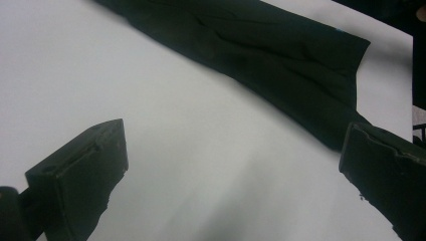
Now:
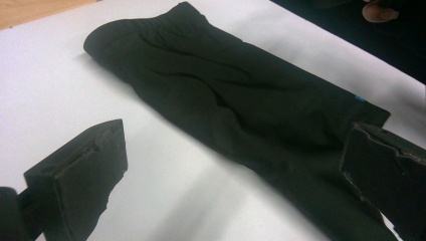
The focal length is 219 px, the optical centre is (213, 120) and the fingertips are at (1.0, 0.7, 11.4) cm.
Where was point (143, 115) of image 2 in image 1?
[137, 41]
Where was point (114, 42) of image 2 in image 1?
out of view
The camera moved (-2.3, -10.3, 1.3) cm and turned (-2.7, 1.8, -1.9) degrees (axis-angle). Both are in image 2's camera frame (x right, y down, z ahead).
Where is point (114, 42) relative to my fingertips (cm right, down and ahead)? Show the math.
Match in image 1: out of view, so can't triangulate
Depth ≈ 24.7 cm
Right of the camera ≈ -11.3 cm
Down from the camera ≈ -8.9 cm
From the fingertips = (right, down, depth) − fingertips = (-11.3, -8.9, 24.7) − (1.0, 0.7, 11.4) = (-12.3, -9.6, 13.3) cm
If I closed now, would that point be between the fingertips? no
